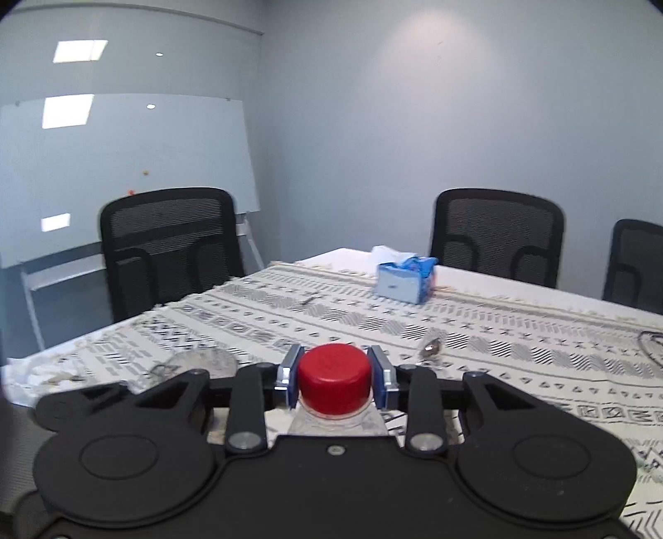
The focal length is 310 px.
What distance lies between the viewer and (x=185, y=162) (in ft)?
5.73

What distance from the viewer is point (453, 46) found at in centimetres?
131.8

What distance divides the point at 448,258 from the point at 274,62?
7.318 feet

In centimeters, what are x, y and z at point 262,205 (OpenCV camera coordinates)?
(-59.0, -60.1, 240.0)

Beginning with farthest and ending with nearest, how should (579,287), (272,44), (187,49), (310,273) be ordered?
(272,44), (187,49), (579,287), (310,273)

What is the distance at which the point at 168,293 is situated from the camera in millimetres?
874

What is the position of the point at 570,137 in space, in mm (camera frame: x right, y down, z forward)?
(1186, -724, 1099)

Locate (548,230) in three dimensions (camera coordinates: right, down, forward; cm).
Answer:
(65.8, -15.5, 78.3)

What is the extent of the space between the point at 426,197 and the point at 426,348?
1.41 meters

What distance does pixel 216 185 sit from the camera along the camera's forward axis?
6.345 feet

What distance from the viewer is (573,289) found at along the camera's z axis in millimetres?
1261

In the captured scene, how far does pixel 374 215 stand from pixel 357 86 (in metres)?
0.88

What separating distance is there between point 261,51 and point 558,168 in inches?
97.98

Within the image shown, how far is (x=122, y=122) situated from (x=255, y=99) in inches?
46.14

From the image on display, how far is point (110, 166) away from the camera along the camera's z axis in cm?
134.8

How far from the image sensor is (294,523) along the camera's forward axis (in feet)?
0.12

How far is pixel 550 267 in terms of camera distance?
781 millimetres

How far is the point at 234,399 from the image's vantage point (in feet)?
0.24

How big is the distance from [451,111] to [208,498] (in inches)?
72.44

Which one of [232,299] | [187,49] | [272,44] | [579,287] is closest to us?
[232,299]

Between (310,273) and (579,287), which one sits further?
(579,287)

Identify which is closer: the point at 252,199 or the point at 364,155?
the point at 364,155
